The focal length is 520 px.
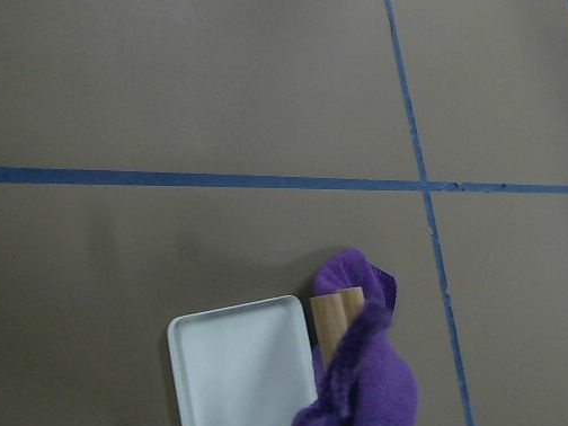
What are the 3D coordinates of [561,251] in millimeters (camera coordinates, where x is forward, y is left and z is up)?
(628, -323, -45)

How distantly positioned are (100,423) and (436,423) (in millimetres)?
288

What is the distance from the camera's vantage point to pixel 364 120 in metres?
0.491

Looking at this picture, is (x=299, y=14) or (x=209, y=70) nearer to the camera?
(x=209, y=70)

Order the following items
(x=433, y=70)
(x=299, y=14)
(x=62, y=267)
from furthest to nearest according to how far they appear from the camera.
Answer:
1. (x=433, y=70)
2. (x=299, y=14)
3. (x=62, y=267)

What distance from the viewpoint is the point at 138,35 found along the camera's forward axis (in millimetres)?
378

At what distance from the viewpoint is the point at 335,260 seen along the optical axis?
1.401 ft

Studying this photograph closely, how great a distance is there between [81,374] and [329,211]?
231mm

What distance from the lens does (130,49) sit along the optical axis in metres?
0.372

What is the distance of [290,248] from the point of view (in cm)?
41.2

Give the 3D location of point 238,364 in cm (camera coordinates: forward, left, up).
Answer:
(36.4, 3.2, -10.6)

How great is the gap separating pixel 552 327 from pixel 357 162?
302 mm

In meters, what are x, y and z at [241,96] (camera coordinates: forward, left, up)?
(0.418, 0.034, 0.093)

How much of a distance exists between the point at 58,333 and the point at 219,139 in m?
0.179

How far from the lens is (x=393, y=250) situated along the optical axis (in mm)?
475

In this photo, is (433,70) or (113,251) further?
(433,70)

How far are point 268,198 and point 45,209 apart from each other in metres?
0.165

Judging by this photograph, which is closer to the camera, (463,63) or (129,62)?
(129,62)

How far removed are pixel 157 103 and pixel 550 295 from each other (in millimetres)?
475

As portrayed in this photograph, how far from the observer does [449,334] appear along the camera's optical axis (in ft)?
1.612

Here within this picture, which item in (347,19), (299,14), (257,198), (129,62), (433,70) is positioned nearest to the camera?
(129,62)

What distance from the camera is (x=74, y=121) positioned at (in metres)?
0.338

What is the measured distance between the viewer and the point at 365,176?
0.476 m
